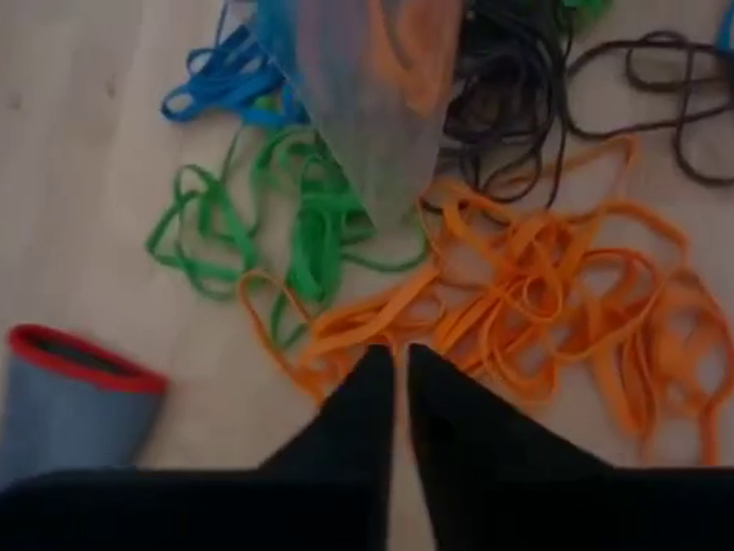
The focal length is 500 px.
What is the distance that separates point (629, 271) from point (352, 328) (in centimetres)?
11.2

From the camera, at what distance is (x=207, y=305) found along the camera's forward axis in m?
0.233

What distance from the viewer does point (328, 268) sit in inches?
8.47

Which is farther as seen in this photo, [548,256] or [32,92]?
[32,92]

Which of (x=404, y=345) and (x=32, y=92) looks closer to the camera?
(x=404, y=345)

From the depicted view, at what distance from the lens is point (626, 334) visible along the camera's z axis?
0.175 m

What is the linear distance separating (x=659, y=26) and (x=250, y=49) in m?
0.188

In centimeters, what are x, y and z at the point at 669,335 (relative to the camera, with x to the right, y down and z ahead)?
(11.1, 2.2, 18.3)

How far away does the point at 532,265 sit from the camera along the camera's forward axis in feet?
0.640

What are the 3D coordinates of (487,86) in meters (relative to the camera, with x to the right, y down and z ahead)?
(0.053, -0.084, 0.221)

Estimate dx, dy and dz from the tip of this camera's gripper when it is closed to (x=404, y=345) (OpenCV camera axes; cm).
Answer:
(0.7, 0.9, 9.6)

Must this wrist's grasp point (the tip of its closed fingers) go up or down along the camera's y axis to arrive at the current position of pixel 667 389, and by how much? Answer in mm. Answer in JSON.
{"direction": "down", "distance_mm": 22}

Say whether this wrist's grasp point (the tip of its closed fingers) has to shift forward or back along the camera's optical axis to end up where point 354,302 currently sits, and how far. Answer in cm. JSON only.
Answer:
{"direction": "forward", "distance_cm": 10.7}

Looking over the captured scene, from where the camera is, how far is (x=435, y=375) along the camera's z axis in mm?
89

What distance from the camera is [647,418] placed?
0.590 ft

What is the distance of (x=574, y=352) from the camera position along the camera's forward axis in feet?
0.608

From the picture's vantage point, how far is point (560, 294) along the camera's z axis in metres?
0.184

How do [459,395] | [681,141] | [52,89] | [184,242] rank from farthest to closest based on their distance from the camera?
[52,89], [184,242], [681,141], [459,395]

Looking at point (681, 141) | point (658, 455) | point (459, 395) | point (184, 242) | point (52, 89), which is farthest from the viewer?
point (52, 89)

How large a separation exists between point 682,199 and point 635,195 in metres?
0.017

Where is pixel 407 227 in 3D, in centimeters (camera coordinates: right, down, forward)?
(1.8, -2.1, 22.0)

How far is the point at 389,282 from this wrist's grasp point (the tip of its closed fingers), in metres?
0.108

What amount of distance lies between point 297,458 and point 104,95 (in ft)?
0.949

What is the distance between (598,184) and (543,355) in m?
0.075

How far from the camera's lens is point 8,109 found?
294mm

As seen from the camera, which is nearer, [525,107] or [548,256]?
[548,256]

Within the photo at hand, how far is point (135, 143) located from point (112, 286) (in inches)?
3.15
